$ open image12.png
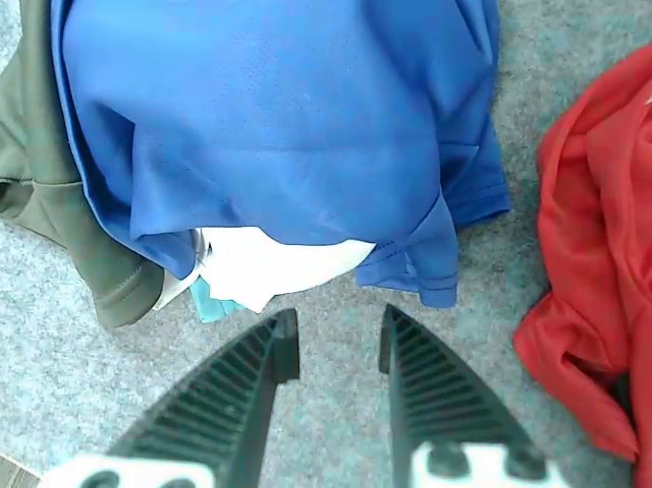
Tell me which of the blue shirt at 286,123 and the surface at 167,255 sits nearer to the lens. It looks like the blue shirt at 286,123 is nearer.
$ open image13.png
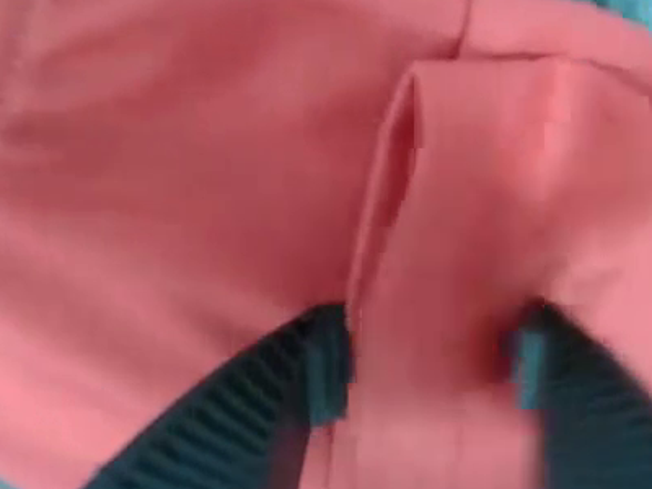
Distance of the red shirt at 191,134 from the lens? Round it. Somewhere near 0.12 meters.
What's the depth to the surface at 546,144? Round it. The camera is 0.11 meters from the surface at 546,144.
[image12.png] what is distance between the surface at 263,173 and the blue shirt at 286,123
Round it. I get 0.02 meters.
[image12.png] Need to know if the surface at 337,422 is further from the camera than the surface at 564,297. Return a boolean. true
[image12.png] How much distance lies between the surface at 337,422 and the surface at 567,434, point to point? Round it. They're about 0.13 meters apart.
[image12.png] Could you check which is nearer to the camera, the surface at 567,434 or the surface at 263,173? That's the surface at 263,173.
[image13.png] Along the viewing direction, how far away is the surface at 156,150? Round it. The surface at 156,150 sits about 0.12 meters away.
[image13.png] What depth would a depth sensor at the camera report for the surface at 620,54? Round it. 0.10 meters from the camera.
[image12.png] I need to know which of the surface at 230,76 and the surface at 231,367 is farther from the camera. The surface at 230,76 lies farther out.
